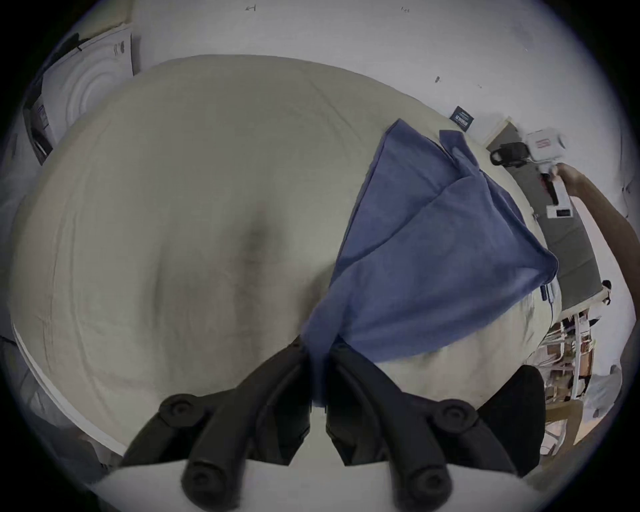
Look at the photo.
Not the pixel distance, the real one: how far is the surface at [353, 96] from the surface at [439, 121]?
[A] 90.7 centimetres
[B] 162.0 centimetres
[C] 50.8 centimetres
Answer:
[C] 50.8 centimetres
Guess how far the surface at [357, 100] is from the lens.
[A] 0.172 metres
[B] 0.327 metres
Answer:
[B] 0.327 metres
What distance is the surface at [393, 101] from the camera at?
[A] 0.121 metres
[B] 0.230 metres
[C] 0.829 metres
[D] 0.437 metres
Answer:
[D] 0.437 metres
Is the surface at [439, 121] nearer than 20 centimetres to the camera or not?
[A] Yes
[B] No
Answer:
[B] No
